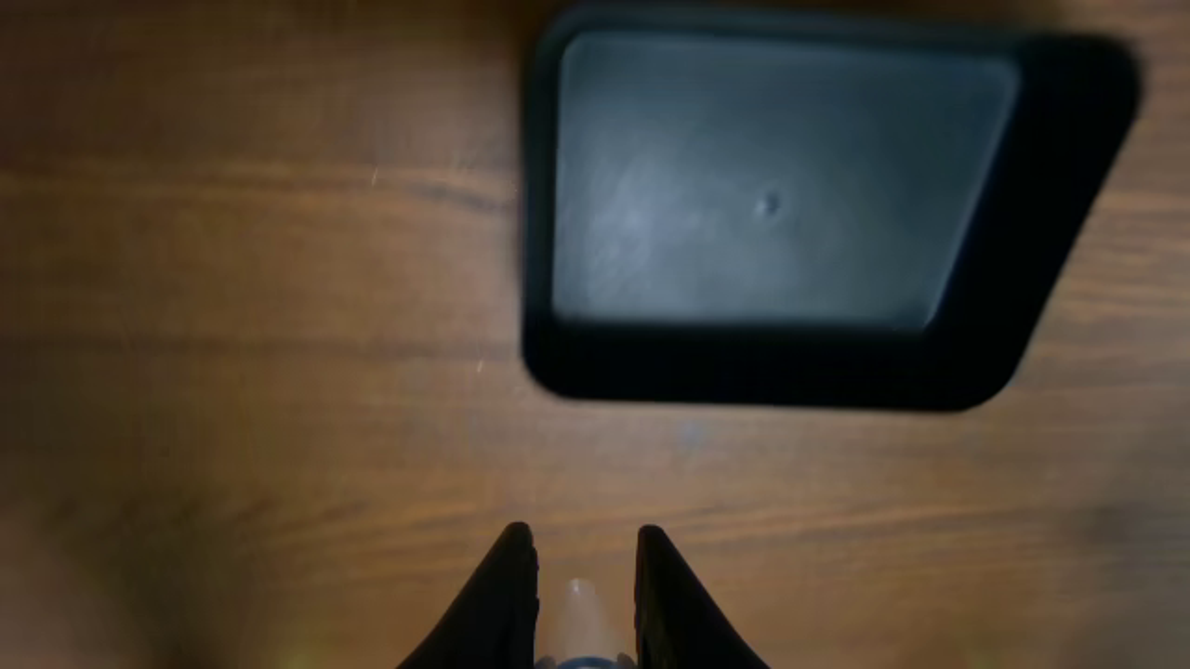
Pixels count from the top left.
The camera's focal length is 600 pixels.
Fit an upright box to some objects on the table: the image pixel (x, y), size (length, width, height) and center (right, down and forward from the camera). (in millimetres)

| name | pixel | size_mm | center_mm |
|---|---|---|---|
| black plastic tray | [722, 205] | [183, 139, 39] | [67, -37, 220] |

